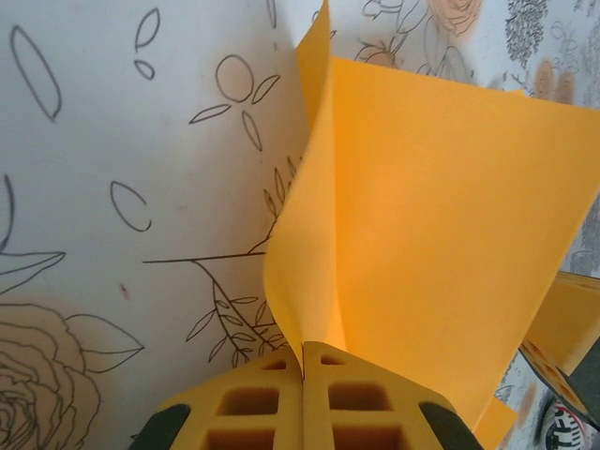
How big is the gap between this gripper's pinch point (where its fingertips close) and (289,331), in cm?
1.2

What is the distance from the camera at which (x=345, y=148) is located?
0.094 metres

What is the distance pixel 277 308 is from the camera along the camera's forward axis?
0.283ft

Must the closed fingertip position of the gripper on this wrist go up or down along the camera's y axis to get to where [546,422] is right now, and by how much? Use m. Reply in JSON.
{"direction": "down", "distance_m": 0.151}

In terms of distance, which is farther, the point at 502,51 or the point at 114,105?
the point at 502,51

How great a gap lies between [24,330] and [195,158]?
4.2cm

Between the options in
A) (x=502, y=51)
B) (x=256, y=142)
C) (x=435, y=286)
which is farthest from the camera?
(x=502, y=51)

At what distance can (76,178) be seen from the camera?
0.062 meters

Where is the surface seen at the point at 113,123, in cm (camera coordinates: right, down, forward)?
(-3.2, -1.8, 6.4)

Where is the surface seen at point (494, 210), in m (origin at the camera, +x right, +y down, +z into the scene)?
(0.055, -0.004, 0.101)

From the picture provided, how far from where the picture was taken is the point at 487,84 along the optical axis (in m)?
0.153

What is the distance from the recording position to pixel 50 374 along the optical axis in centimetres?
6.5

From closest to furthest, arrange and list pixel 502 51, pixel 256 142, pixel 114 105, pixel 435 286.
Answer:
pixel 114 105 → pixel 256 142 → pixel 435 286 → pixel 502 51

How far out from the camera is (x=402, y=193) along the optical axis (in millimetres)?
98

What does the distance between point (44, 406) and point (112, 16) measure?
69 mm

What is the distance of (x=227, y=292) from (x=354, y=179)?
0.142 ft

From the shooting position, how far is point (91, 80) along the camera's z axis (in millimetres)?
60

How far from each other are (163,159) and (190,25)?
2.6cm

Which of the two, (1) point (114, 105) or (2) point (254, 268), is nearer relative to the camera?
(1) point (114, 105)

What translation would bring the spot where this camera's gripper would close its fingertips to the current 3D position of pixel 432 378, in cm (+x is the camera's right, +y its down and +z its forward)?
(4.0, 1.2, 1.9)

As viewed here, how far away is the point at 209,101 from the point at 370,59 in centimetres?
5.3

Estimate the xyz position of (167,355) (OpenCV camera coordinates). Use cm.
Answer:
(-2.8, 2.8, 7.9)

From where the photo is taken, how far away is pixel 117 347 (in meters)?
0.072

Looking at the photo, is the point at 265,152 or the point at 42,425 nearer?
the point at 42,425

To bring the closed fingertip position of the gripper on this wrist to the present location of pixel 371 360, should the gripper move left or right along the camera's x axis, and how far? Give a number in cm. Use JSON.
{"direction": "right", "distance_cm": 2.1}

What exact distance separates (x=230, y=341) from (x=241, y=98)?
0.057 m

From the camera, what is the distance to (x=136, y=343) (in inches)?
2.91
